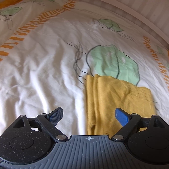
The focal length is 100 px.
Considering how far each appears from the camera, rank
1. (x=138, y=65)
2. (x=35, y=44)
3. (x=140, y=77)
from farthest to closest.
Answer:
(x=138, y=65)
(x=140, y=77)
(x=35, y=44)

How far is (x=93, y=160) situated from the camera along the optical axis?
0.041 meters

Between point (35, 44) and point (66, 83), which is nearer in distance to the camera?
point (66, 83)

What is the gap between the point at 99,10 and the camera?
2.349ft

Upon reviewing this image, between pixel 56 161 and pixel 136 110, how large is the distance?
0.239 m

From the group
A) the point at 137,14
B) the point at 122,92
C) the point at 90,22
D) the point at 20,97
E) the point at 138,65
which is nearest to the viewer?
the point at 20,97

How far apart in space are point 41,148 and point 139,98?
275 mm

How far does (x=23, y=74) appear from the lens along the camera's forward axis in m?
0.210

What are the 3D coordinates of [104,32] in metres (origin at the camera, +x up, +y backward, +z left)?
(0.319, -0.516, -0.115)

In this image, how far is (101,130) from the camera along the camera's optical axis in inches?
7.46

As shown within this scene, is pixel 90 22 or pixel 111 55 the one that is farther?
pixel 90 22

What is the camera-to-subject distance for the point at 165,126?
0.059 m

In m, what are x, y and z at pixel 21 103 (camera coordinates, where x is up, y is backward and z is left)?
(-0.040, -0.169, 0.133)

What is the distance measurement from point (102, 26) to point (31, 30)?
464mm

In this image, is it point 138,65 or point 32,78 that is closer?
point 32,78

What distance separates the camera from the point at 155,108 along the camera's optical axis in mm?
279

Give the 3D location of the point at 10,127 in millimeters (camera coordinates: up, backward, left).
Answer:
(-38, -63, 69)

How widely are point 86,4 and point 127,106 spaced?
0.941 metres

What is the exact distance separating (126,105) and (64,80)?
6.72 inches

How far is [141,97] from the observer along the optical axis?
0.250 m

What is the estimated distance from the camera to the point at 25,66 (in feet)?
0.748

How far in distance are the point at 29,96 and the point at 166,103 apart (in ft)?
1.700

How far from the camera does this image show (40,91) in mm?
199
